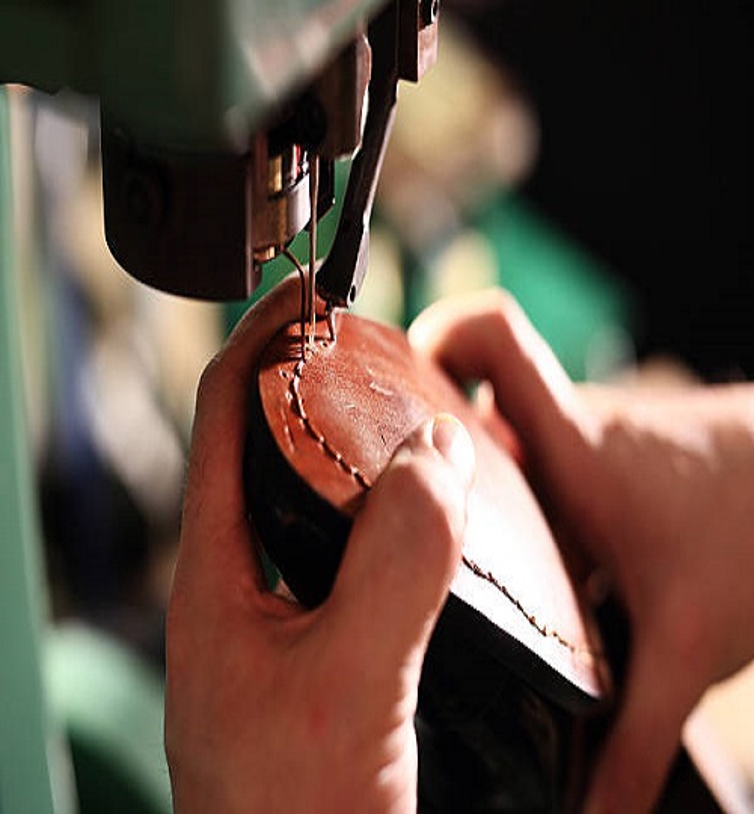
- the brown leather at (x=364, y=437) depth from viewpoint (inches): 22.7
